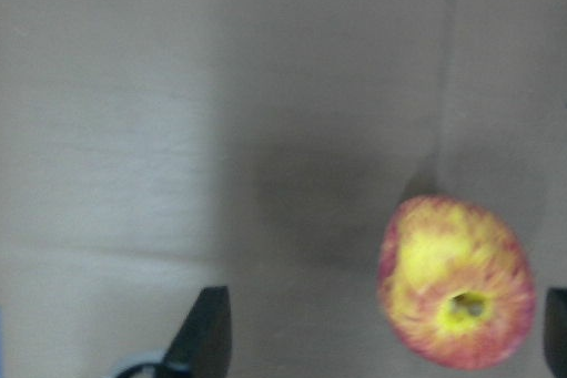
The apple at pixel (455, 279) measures 7 centimeters across.
